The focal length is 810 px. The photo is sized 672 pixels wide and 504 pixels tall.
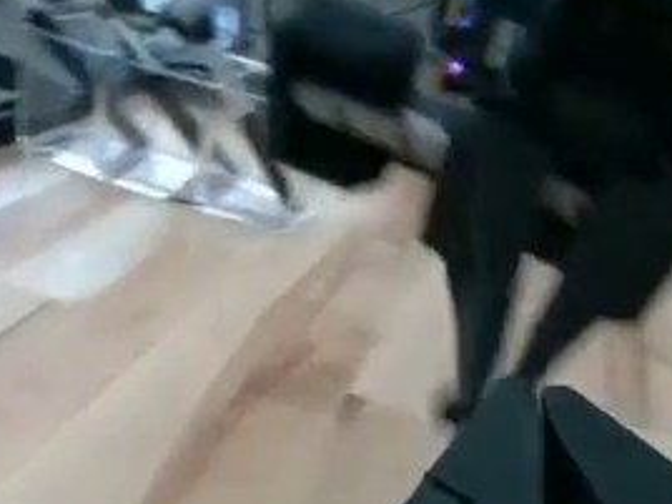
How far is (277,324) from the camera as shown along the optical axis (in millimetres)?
411

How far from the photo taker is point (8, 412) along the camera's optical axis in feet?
1.058

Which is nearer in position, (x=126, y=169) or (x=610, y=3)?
(x=610, y=3)

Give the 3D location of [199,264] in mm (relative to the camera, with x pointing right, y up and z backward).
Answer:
(-70, -7, -450)

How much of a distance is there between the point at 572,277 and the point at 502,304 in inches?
0.82

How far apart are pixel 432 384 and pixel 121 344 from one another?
0.140m

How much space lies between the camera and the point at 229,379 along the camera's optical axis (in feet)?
1.192

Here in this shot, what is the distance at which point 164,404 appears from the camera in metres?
0.340

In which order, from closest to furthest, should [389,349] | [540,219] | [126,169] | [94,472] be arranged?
[540,219] → [94,472] → [389,349] → [126,169]

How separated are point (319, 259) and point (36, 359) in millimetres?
175

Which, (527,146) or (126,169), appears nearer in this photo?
(527,146)

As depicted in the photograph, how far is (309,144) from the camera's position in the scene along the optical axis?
260 millimetres

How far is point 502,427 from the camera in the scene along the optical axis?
0.285 feet

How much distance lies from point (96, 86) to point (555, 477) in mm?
474

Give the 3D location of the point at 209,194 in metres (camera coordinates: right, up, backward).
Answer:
(-0.074, 0.035, -0.519)

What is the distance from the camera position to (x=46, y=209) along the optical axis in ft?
1.562

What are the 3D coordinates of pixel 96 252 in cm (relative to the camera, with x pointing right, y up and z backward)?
(-12.0, 0.0, -44.5)

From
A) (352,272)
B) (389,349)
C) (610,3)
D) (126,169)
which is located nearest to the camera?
(610,3)

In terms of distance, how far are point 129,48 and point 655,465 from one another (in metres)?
0.468

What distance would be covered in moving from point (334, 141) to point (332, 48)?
1.48 inches

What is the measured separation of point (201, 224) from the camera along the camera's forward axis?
0.495 meters

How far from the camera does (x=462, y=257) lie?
22.4cm
